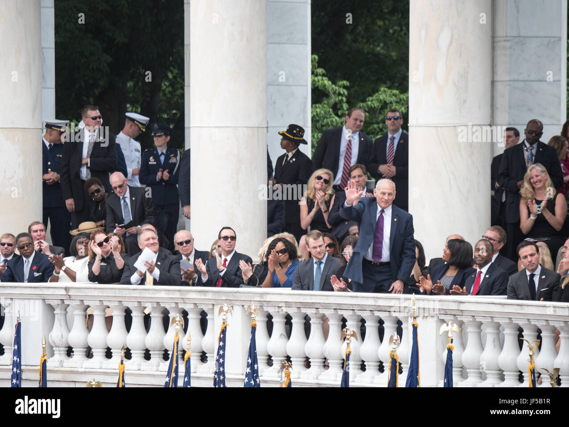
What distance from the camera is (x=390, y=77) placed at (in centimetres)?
7313

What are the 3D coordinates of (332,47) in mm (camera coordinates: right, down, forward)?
(2906, -9936, 71504)

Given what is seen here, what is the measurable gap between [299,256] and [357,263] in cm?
404

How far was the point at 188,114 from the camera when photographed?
44432mm

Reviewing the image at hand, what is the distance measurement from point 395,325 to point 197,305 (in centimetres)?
445

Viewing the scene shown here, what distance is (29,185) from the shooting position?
111 feet

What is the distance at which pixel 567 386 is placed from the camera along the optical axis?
21.6 m

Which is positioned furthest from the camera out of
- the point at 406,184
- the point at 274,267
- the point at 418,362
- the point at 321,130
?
the point at 321,130

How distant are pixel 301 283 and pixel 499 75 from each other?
14.5m

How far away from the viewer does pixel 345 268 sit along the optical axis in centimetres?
2567

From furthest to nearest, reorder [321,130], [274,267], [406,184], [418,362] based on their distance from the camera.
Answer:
[321,130] → [406,184] → [274,267] → [418,362]

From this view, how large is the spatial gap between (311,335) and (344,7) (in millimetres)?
47809

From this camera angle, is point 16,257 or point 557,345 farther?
point 16,257

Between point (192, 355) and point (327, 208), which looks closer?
point (192, 355)

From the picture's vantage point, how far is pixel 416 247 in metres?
27.1

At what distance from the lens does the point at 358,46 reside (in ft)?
240

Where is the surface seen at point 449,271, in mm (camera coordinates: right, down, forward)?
(3573, 1264, 25755)

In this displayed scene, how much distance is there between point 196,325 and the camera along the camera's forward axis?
1008 inches

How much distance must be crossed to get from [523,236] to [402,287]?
7.58m

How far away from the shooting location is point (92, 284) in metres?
26.5

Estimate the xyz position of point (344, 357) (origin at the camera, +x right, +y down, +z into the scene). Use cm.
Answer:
(121, 289, 2395)

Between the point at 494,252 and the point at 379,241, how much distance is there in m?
3.04

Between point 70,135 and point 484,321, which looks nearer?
point 484,321
